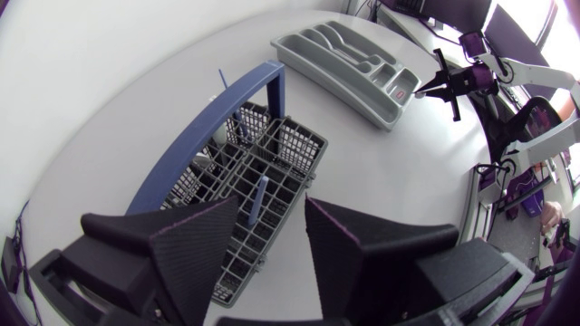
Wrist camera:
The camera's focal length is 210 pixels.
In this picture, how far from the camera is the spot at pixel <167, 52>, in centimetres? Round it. 51 centimetres
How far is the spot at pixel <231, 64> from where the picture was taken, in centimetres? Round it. 50 centimetres
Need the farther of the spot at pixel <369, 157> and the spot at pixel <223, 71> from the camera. The spot at pixel <223, 71>
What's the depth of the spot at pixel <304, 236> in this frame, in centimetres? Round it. 29 centimetres
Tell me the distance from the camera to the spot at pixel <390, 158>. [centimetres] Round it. 38 centimetres
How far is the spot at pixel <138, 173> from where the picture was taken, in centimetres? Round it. 33 centimetres
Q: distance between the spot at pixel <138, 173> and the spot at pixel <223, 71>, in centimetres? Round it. 32 centimetres
